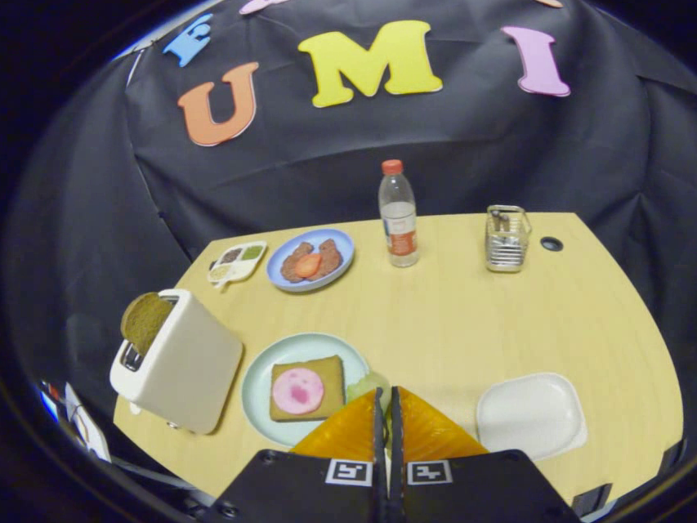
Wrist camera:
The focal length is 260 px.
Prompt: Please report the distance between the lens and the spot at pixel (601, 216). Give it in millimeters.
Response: 579 mm

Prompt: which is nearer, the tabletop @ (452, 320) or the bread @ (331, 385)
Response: The bread

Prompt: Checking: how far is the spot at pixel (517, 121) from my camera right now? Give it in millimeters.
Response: 520 mm

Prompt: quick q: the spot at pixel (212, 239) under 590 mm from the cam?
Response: No

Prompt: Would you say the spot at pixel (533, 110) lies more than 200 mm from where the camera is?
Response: Yes

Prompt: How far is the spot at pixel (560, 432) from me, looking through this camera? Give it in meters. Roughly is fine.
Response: 0.17 m

